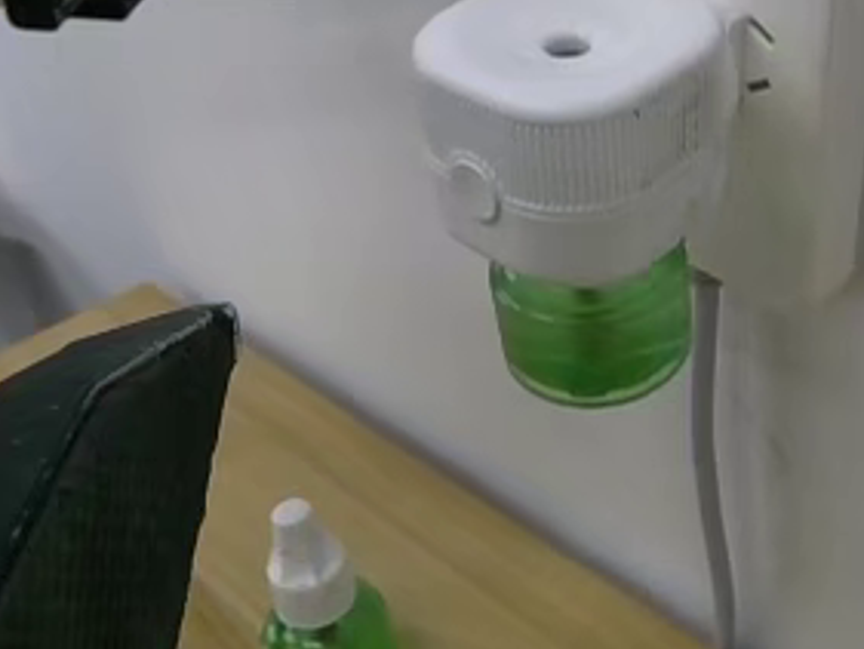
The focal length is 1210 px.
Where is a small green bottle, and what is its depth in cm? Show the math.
Position in the image: (327, 629)
Edge pixels: (268, 620), (376, 593)
Size in the image = sqrt((376 - 268)^2 + (620 - 593)^2) = 111 px
Actual size ≈ 3.6 cm
Distance from the camera = focal length * actual size / size in the image = 1210 * 3.6 / 111 = 39.2 cm
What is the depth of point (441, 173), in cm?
23.9
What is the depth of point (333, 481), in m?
0.51
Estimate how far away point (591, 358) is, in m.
0.25
